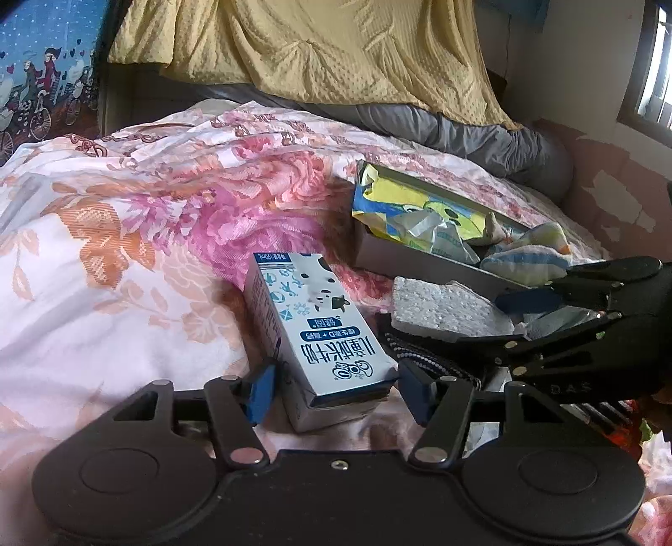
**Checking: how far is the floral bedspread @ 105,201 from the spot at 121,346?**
roughly 0.093m

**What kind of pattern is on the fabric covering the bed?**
It has pink, purple and orange flowers and leaves on a pale background.

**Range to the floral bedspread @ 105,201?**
roughly 0.134m

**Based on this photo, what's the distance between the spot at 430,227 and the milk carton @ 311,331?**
roughly 0.198m

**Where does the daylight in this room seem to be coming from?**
A window on the right

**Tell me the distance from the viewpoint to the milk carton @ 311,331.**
roughly 0.168m

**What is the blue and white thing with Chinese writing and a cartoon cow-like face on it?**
A milk carton

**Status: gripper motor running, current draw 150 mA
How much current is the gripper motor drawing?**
150 mA

